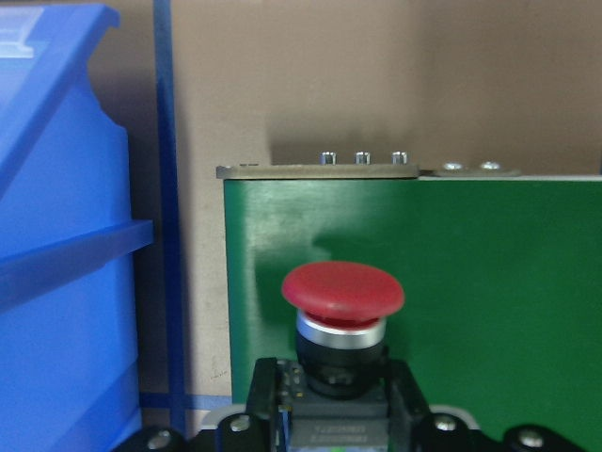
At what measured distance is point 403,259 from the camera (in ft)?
0.582

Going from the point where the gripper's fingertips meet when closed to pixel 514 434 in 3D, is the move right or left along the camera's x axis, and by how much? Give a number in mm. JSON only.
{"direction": "right", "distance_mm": 40}

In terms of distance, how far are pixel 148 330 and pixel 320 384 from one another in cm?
16.4

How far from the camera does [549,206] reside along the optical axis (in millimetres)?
170

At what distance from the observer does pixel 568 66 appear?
225mm

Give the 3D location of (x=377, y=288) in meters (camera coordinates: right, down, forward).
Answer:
(0.024, 0.019, 0.138)

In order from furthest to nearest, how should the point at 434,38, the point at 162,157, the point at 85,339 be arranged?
the point at 162,157 > the point at 434,38 > the point at 85,339

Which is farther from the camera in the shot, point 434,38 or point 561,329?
point 434,38

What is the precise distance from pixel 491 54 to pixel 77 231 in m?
0.219

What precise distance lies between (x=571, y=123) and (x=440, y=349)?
14.2cm

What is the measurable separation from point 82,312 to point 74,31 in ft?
0.399

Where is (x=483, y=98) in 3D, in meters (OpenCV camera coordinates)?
(0.095, -0.068, 0.230)

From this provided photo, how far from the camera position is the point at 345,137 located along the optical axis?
23.9cm

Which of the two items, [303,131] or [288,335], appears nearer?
[288,335]

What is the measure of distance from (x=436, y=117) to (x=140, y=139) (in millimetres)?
165

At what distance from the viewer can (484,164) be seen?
0.234 meters

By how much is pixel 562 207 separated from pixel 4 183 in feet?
0.650

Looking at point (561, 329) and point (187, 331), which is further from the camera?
point (187, 331)

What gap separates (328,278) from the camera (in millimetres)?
145

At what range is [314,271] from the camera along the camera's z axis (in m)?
0.151

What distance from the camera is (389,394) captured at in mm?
145

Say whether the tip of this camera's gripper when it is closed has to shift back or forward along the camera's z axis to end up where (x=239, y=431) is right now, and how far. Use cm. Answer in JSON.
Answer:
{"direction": "back", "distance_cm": 5.1}

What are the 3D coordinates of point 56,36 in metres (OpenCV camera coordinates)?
(-0.102, -0.079, 0.179)

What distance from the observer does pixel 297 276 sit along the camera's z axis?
0.146 m

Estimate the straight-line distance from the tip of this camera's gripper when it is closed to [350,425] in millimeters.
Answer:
25

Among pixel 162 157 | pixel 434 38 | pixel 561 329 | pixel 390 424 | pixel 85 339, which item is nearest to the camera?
pixel 390 424

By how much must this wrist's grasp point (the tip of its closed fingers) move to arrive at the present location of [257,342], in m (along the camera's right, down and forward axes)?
(-0.032, -0.008, 0.027)
